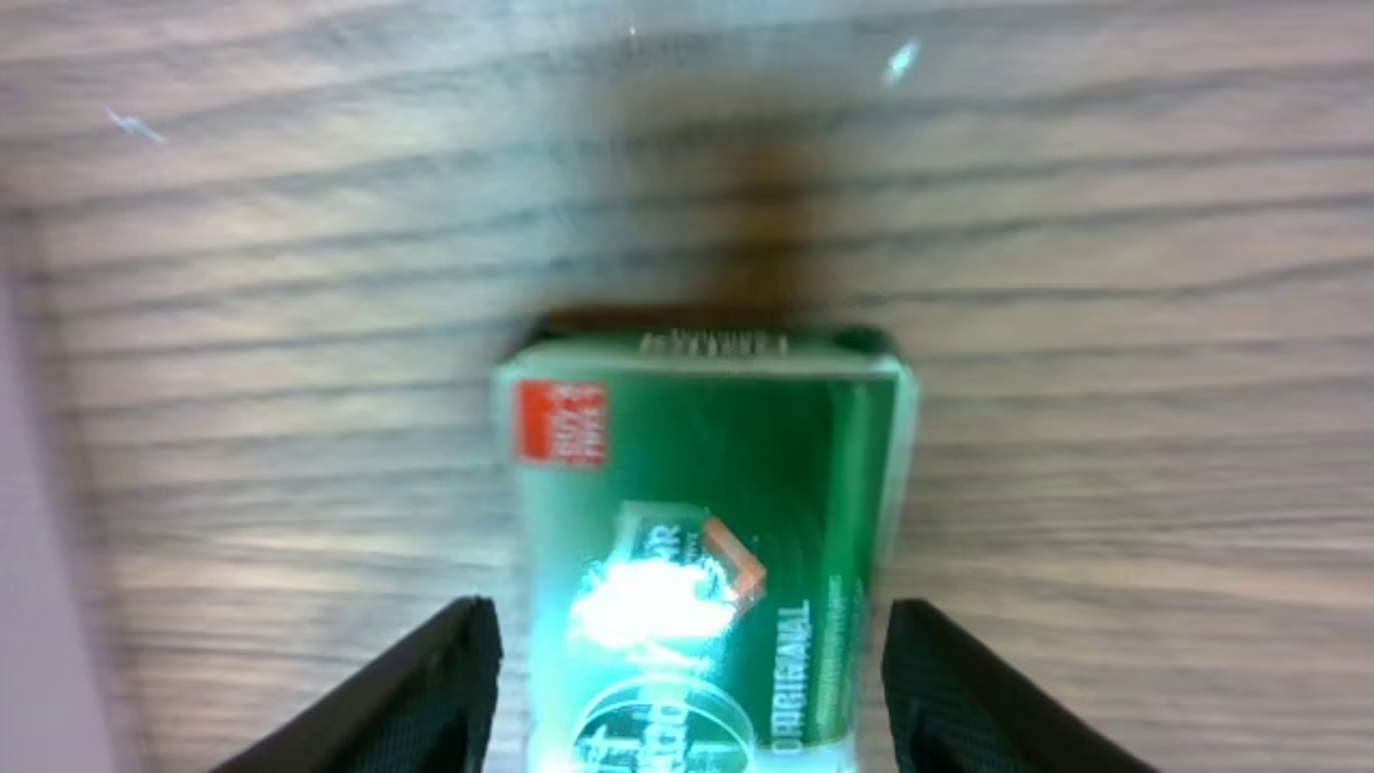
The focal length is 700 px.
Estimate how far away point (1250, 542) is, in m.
0.125
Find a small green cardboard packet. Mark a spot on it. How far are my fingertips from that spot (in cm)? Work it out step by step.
Where the fingertips would meet: pixel (679, 639), depth ≈ 9.5 cm
Small green cardboard packet: pixel (709, 441), depth ≈ 9.0 cm
Forward = object depth − fingertip depth = 9.0 − 9.5 = -0.5 cm
Right of the fingertips ≈ 0.4 cm
Down from the fingertips ≈ -2.7 cm
Distance = √(forward² + right² + down²) = √((-0.5)² + 0.4² + (-2.7)²) = 2.8 cm
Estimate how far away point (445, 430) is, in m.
0.120
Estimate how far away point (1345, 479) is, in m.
0.120
